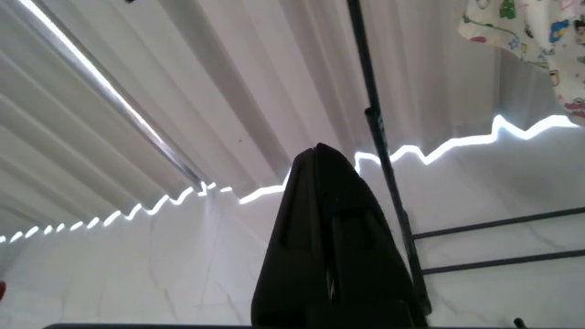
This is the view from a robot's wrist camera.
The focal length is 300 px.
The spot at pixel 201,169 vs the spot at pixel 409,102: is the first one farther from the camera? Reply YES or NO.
YES
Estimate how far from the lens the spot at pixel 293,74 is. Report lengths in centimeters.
110 cm
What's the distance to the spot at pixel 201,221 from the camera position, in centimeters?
161 cm
